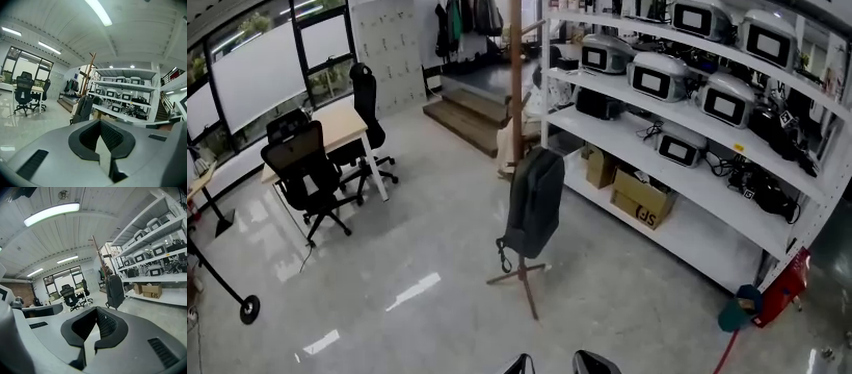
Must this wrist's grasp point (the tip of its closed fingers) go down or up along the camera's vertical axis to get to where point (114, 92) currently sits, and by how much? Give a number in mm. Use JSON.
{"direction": "up", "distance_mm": 97}

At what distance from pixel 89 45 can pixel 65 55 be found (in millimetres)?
1867

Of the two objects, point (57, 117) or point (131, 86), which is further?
point (57, 117)

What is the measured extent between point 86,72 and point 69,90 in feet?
9.842

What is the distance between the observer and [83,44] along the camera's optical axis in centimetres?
180.9

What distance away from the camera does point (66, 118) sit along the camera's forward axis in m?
1.684

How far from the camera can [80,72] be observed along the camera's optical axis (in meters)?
5.450

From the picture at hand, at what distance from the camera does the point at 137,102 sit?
116.7 centimetres

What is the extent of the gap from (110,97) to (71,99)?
2.935 meters

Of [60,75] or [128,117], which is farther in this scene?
[60,75]

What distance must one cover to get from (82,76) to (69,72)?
5.481 feet

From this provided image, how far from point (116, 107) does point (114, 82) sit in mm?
690

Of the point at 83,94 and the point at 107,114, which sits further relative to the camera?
the point at 107,114

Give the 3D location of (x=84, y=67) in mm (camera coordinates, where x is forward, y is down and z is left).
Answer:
(5750, -2841, 975)

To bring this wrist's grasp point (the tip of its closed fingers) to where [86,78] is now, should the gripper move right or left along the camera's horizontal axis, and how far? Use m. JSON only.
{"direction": "left", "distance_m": 0.125}

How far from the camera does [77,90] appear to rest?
182.58 inches

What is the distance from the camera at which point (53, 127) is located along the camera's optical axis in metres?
1.080

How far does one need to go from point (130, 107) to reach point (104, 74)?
4.764m

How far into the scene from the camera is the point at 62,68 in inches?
149.46

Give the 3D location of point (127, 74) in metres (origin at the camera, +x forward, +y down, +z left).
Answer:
(1.523, -0.595, -1.071)

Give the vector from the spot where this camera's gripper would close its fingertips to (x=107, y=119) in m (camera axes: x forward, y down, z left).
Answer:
(1.253, 0.628, -0.350)

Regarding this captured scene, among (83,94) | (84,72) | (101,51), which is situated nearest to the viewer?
(83,94)

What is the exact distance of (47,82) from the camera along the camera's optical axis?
70.44 inches

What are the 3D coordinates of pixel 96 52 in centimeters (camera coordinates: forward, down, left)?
(216.7, -187.9, -13.0)

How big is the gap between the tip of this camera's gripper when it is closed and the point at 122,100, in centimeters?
129.0

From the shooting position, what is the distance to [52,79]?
3.136 metres

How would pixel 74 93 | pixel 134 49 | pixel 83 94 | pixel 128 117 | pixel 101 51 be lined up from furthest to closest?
pixel 74 93, pixel 101 51, pixel 134 49, pixel 128 117, pixel 83 94
